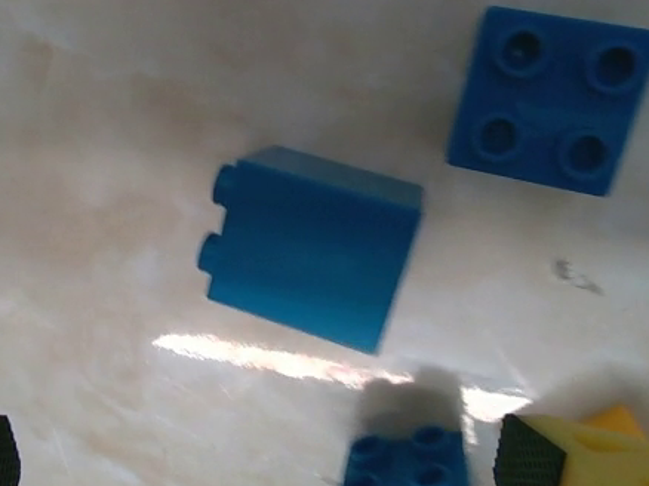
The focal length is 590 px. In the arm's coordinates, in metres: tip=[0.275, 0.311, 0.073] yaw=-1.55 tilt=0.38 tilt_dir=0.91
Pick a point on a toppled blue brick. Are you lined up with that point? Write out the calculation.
Toppled blue brick: pixel (310, 245)
Where the gripper would land: (328, 308)
Gap right in the picture: about 0.002 m
Gap up in the picture: about 0.025 m
Picture right, in the arm's axes = (cos(yaw), sin(yaw)) = (cos(-1.55), sin(-1.55)) = (0.021, -1.000)
Picture up, in the arm's axes = (-sin(yaw), cos(yaw)) = (1.000, 0.021)
Move = gap right * picture right + gap up * picture up = 0.002 * (0.021, -1.000) + 0.025 * (1.000, 0.021) = (0.025, -0.001) m
Target = tip + move = (0.275, 0.311) + (0.025, -0.001) = (0.300, 0.310) m
Distance to move = sqrt(0.025^2 + (-0.001)^2) = 0.025 m
Lined up (within 0.02 m)? 0.025 >= 0.02, so no
